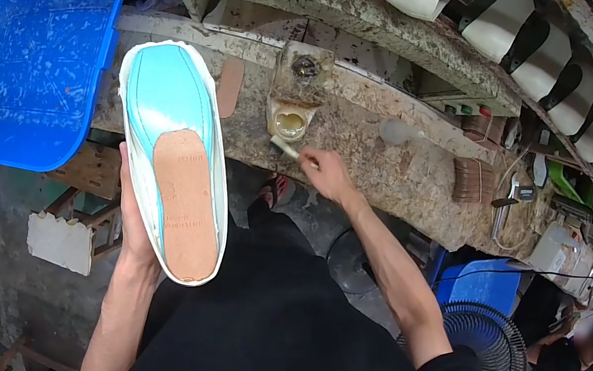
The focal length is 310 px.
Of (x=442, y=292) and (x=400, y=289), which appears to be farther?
(x=442, y=292)

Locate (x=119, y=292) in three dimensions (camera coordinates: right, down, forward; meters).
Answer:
(-0.189, 0.112, 0.276)

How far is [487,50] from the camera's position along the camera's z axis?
368 mm

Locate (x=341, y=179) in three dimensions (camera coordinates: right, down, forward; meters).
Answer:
(0.084, -0.013, 0.576)

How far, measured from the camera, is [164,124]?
0.830 ft

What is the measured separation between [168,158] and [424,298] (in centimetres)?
39.2

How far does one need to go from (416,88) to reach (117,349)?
0.829 metres

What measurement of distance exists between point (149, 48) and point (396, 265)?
17.62 inches

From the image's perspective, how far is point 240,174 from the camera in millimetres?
1391

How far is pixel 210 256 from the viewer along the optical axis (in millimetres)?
276

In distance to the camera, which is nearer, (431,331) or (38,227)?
(431,331)

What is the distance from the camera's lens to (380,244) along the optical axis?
0.488 metres

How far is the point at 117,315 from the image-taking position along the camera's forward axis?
0.918ft

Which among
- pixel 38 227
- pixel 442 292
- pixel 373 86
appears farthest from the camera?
pixel 442 292

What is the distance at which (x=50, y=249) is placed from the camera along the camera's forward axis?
882 millimetres

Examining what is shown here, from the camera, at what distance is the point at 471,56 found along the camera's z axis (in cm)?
45.3

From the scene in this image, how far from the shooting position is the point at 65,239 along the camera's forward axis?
0.885m

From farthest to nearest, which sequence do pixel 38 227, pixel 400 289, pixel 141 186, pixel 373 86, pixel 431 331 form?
pixel 38 227 > pixel 373 86 > pixel 400 289 > pixel 431 331 > pixel 141 186

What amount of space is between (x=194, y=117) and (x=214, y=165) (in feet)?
0.158

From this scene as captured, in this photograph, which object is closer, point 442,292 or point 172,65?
point 172,65

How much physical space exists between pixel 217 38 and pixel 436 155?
24.63 inches

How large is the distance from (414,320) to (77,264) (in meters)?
1.135

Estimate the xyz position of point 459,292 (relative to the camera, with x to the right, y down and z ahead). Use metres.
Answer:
(0.855, 0.499, 1.336)
